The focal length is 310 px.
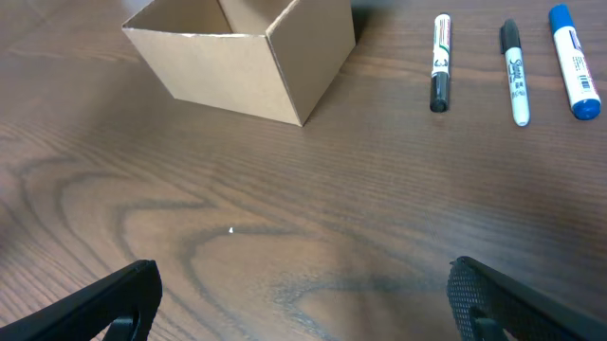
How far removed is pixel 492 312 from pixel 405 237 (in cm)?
13.9

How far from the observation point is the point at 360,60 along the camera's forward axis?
13.26 inches

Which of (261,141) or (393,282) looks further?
(261,141)

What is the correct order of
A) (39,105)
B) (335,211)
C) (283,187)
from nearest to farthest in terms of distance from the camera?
(335,211)
(283,187)
(39,105)

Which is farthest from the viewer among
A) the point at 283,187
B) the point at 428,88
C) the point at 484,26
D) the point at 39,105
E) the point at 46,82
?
the point at 46,82

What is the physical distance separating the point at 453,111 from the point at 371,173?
0.09 metres

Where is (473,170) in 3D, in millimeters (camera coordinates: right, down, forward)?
(127, 1, 225)

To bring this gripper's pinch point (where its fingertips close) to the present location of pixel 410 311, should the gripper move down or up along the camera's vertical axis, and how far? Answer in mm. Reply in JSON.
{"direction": "down", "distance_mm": 50}

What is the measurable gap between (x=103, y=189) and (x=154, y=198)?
0.07 m

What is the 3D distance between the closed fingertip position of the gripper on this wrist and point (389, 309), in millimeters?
117

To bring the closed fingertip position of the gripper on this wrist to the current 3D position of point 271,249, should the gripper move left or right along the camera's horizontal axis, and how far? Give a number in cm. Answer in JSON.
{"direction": "left", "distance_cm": 2.1}

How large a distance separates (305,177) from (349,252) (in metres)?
0.08

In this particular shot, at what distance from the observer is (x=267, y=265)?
0.734 ft

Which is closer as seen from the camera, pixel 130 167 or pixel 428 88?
pixel 428 88

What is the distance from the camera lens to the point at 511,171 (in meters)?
0.22

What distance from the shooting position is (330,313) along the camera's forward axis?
194mm

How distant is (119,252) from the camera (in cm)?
26.7

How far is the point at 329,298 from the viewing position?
19.9 centimetres

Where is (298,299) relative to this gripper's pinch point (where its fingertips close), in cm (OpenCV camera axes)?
(-0.1, 5.2, 10.9)

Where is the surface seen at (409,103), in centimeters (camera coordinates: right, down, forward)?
(9.9, -6.0, 28.0)

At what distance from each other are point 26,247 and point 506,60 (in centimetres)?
48.7

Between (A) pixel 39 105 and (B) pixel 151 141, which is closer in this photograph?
(B) pixel 151 141

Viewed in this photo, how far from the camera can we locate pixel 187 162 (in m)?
0.31

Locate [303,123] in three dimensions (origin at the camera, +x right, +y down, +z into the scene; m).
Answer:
(0.003, -0.044, 0.298)

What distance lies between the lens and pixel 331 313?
0.634ft

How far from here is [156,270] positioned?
95 mm

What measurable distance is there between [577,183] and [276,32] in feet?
0.75
